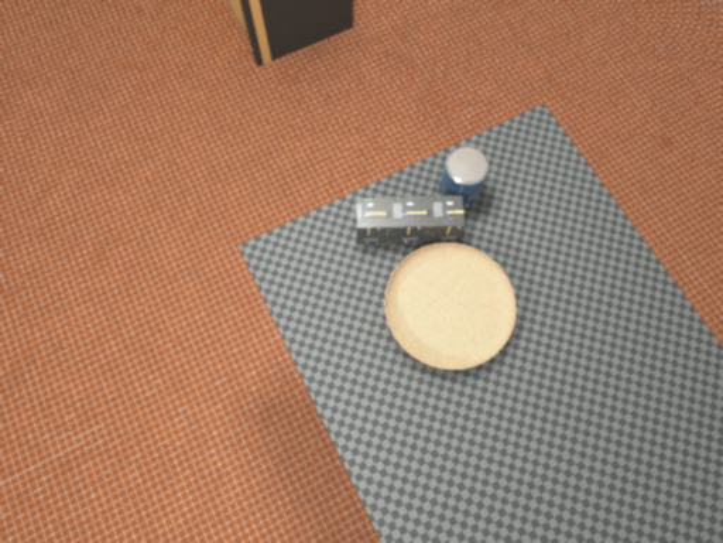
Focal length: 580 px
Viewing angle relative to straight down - 19°
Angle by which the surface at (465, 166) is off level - 0°
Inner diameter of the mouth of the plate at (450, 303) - 222 millimeters
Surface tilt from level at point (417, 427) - 0°
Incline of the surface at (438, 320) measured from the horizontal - 0°
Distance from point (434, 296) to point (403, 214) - 154 millimeters
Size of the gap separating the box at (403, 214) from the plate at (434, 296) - 13 millimeters
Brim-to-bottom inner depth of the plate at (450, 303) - 22 millimeters
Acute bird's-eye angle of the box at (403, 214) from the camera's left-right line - 2°
